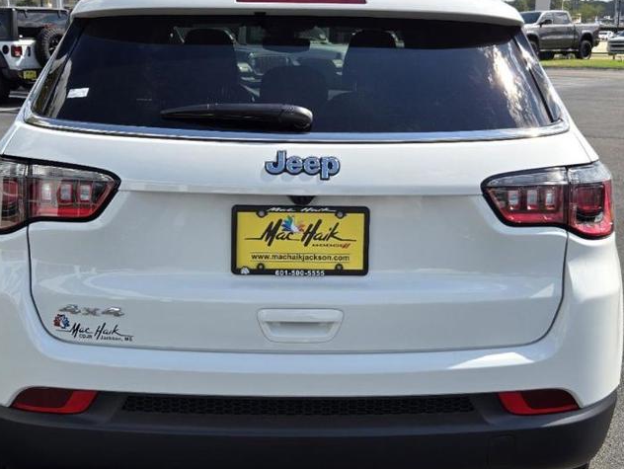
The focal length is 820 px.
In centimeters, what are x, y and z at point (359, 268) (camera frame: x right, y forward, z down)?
(13, 219, 9)

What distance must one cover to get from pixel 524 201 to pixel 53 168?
4.14ft

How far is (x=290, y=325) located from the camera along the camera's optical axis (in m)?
2.17

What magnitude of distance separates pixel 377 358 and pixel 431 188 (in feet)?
1.55

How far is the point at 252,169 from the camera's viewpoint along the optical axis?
212cm

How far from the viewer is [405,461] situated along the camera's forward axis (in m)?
2.20

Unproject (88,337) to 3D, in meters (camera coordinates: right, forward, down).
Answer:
(-0.59, 2.18, 0.27)

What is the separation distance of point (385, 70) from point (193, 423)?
44.3 inches

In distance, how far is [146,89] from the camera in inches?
91.2

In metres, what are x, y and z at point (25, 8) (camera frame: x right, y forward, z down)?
(-5.79, 16.44, -4.57)

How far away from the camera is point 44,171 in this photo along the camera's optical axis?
219 cm

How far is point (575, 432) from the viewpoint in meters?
2.31

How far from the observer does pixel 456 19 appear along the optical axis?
8.02 ft

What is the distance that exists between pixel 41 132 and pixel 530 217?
1.36 metres

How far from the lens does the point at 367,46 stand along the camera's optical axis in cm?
244

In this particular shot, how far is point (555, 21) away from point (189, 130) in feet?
114

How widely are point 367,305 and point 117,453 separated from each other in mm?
769

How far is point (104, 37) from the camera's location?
2.46 meters
